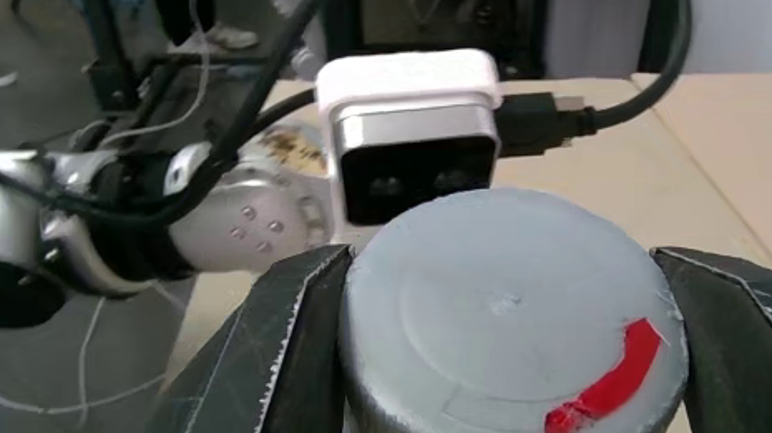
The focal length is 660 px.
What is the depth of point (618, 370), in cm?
8.0
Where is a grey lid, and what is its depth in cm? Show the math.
Position in the image: (505, 342)
Endpoints: (342, 350), (686, 350)
Size in pixels = 686 - 342 = 344 px
True size ≈ 4.3 cm
Distance from the camera = focal length × true size / size in pixels = 660 × 4.3 / 344 = 8.2 cm
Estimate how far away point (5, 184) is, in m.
0.267
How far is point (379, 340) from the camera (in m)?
0.082
